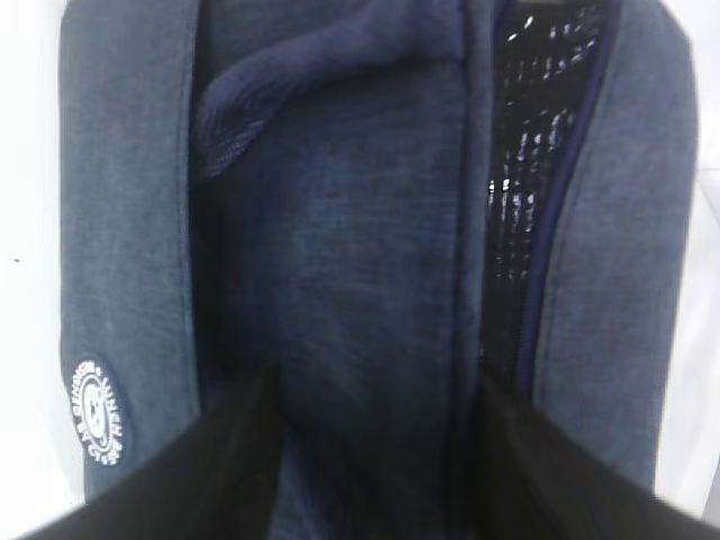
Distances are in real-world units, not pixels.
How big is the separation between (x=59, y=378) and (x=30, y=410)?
0.015m

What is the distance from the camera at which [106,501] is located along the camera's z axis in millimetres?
71

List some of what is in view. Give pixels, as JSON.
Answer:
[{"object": "small round white logo", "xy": [99, 412]}]

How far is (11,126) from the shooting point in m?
0.214

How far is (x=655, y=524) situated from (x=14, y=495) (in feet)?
0.813

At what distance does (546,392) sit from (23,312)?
0.656 feet

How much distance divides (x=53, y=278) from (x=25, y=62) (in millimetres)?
84

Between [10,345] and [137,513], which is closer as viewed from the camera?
[137,513]

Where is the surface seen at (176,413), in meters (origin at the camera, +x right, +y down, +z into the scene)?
(-0.064, 0.057, 0.195)

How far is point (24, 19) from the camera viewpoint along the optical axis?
0.692ft

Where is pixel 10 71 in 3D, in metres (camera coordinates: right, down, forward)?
(-0.133, -0.069, 0.212)

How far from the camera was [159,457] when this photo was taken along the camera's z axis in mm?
81

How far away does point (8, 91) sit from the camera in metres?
0.212

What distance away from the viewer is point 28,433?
8.96 inches

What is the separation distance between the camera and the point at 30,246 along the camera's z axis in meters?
0.222

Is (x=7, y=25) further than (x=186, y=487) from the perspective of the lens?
Yes

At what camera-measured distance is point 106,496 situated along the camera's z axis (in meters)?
0.073
